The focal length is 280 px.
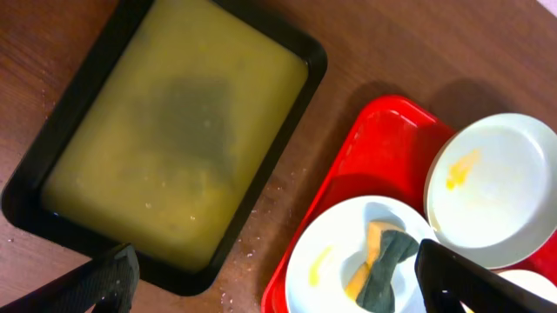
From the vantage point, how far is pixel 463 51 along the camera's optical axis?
35.8 cm

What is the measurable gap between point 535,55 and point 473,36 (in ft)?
0.338

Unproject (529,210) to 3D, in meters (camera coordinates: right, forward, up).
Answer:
(0.323, 0.362, -0.070)

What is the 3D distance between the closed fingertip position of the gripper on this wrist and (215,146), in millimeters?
213

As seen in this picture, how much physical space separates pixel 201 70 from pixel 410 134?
9.83 inches

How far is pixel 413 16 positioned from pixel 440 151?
169 mm

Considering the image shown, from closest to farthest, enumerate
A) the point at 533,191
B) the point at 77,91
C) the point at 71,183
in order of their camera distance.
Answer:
the point at 77,91 → the point at 71,183 → the point at 533,191

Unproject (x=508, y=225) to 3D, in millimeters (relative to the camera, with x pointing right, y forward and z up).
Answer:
(297, 362, -89)

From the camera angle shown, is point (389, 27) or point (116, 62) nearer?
point (116, 62)

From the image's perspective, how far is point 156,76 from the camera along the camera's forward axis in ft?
0.916

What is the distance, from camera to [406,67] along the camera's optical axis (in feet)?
1.116

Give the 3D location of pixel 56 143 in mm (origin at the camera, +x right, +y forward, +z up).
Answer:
(-198, 247, 13)

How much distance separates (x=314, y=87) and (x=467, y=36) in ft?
0.770

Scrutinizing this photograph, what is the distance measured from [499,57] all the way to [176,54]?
1.325ft

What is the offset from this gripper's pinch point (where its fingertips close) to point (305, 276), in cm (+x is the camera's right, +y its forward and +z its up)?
(3.0, 21.7, -9.8)

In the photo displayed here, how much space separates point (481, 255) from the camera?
0.350 meters

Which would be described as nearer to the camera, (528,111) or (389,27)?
(389,27)

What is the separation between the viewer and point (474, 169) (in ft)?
1.135

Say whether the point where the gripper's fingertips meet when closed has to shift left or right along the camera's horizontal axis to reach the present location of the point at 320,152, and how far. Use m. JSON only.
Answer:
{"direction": "right", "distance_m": 0.047}

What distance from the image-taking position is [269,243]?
1.013 ft

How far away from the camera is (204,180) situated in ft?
0.955

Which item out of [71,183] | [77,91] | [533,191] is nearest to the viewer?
[77,91]

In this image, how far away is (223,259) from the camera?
27.6 centimetres

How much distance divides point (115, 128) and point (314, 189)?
0.213 meters

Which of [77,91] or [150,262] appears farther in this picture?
[150,262]

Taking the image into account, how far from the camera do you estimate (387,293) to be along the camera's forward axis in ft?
0.989

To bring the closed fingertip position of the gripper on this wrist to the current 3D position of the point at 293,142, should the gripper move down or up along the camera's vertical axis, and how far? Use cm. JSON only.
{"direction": "up", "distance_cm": 5.0}
